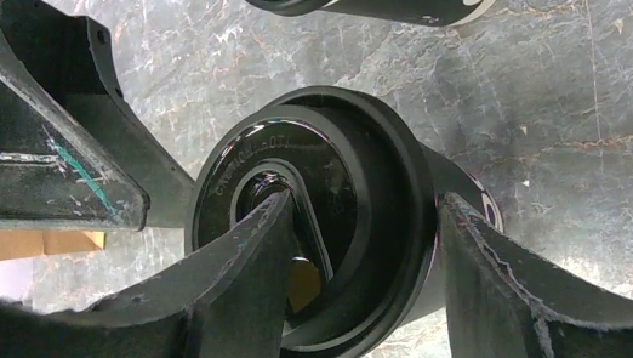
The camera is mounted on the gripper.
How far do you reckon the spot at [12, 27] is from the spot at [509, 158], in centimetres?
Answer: ~22.4 cm
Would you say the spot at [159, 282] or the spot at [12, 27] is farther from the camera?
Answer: The spot at [12, 27] is the more distant one.
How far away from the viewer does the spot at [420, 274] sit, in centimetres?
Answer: Estimated at 14.1 cm.
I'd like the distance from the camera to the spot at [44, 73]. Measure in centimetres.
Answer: About 25.0 cm from the camera.
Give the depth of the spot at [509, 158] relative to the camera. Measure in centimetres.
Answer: It's roughly 23.3 cm from the lens.
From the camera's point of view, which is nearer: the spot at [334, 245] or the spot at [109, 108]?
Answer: The spot at [334, 245], by the look of it.
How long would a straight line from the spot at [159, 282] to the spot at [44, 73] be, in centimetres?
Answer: Estimated: 19.9 cm.
